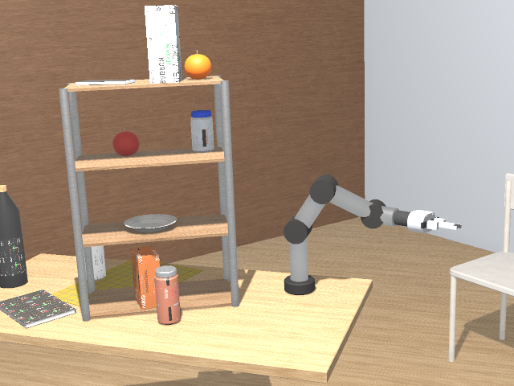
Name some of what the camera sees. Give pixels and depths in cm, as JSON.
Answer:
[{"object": "plate", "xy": [150, 222], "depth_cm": 201.0}, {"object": "jar", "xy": [201, 131], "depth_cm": 192.9}]

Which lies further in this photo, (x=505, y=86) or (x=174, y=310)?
(x=505, y=86)

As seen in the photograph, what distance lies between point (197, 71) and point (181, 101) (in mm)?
2919

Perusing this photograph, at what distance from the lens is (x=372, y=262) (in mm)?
4743

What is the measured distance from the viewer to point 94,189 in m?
4.48

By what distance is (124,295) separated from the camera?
2029mm

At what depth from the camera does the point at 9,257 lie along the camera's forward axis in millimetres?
2129

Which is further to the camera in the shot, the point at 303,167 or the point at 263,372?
the point at 303,167

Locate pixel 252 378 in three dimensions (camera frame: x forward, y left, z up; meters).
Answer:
(3.250, 0.020, -0.856)

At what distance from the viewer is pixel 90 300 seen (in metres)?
2.00

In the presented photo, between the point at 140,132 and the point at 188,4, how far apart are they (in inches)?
35.47

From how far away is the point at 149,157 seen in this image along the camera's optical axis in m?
1.91

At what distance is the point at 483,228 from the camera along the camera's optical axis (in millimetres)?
4893

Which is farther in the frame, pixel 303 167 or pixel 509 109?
pixel 303 167

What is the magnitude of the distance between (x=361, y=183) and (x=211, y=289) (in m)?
3.91

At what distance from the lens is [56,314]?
1.90m

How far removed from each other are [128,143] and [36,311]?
526mm

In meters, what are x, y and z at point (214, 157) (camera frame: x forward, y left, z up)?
(1.876, 0.113, 0.095)
